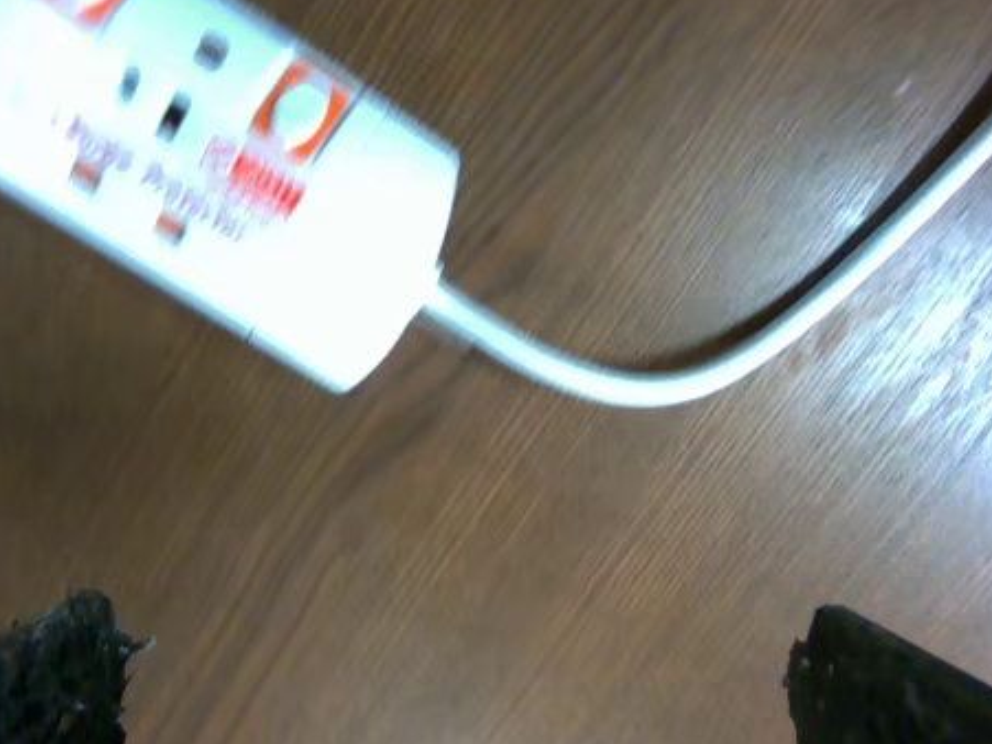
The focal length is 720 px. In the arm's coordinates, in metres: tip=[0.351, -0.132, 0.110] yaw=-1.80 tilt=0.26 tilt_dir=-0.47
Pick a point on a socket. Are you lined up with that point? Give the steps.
Socket: at (188, 139)
Spot straight below the gripper: (442, 419)
Gap right in the picture ≈ -0.061 m
Gap up in the picture ≈ 0.076 m
Picture right, in the arm's axes = (cos(yaw), sin(yaw)) = (cos(-1.80), sin(-1.80)) = (-0.227, -0.974)
Picture up, in the arm's axes = (-sin(yaw), cos(yaw)) = (0.974, -0.227)
Move = gap right × picture right + gap up × picture up = -0.061 × (-0.227, -0.974) + 0.076 × (0.974, -0.227) = (0.088, 0.042) m
New position = tip + move = (0.351, -0.132) + (0.088, 0.042) = (0.439, -0.090) m
Length of the move = √(0.088² + 0.042²) = 0.098 m
Lined up (within 0.02 m)? 0.098 ≥ 0.02, so no
